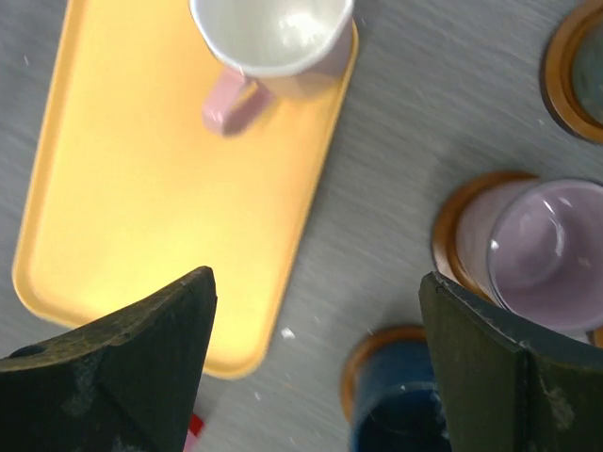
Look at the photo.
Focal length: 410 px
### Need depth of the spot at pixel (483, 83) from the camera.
Roughly 30.0 centimeters from the viewpoint.

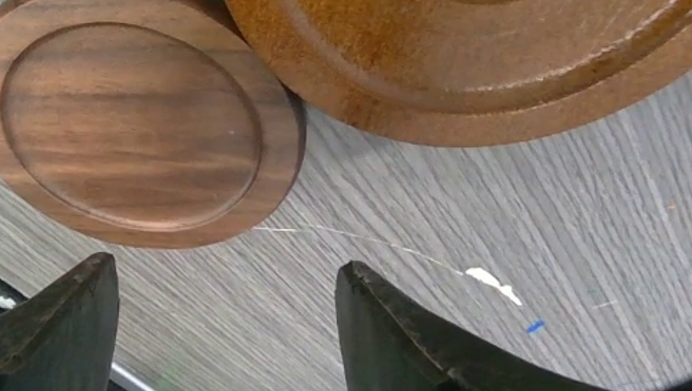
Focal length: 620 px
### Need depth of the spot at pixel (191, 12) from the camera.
Roughly 13.1 centimeters from the viewpoint.

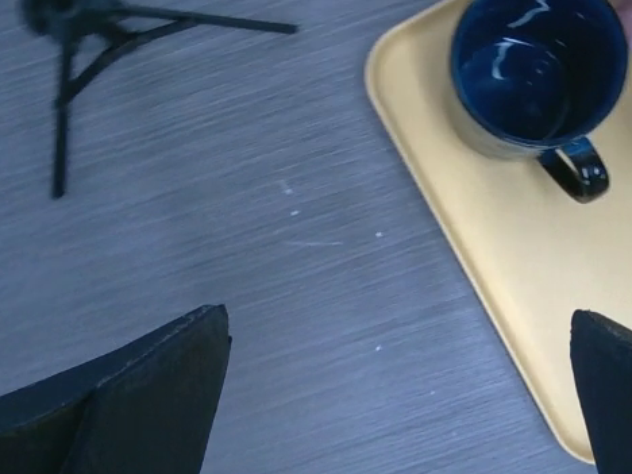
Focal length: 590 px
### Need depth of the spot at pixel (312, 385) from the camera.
Roughly 38.2 centimeters from the viewpoint.

